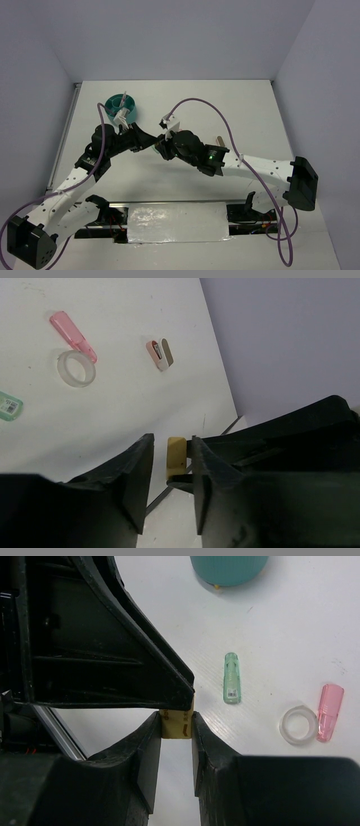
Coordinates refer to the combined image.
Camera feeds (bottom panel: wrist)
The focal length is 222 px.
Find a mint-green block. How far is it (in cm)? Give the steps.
Pixel: (232, 678)
Edge pixels: (230, 652), (232, 704)
Size in pixels = sqrt((232 - 230)^2 + (704 - 652)^2) = 52 px
True size: about 8.8 cm
Distance from the camera = focal length * true size / size in pixels = 222 * 8.8 / 52 = 37.6 cm
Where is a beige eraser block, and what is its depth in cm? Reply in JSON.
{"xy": [177, 723], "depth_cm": 14.1}
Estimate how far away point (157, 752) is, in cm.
12.4
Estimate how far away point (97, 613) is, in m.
0.10
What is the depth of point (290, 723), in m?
0.33
